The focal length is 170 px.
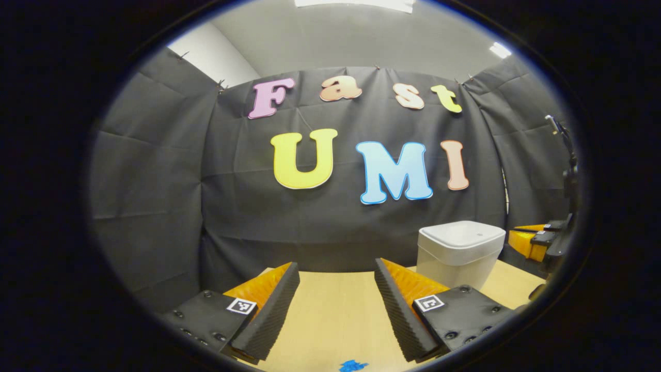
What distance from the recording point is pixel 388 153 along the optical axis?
0.625 m

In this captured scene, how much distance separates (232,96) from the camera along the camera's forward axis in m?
0.693

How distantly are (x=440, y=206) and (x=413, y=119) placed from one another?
18.03 inches

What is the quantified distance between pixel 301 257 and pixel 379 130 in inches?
27.64

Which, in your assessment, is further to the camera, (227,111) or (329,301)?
(227,111)

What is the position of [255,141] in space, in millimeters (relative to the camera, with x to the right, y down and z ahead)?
(-352, -262, 677)

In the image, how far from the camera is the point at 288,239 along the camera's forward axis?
658mm

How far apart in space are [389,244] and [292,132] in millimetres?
691

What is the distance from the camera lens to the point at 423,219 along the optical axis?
62.4 centimetres

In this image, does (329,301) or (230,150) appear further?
(230,150)

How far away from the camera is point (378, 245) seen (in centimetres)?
64.0

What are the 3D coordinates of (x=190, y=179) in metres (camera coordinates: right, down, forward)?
(-0.747, -0.075, 0.636)

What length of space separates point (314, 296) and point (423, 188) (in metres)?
0.655

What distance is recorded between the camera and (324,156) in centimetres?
64.8

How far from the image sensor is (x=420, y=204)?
0.628m

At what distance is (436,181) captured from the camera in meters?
0.606

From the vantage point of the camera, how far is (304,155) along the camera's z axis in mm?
667

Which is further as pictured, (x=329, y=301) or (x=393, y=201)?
(x=393, y=201)

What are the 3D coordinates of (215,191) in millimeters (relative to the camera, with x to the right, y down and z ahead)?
(-581, 3, 679)

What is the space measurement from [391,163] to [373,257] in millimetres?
453

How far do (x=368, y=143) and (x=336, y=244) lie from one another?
1.586 feet
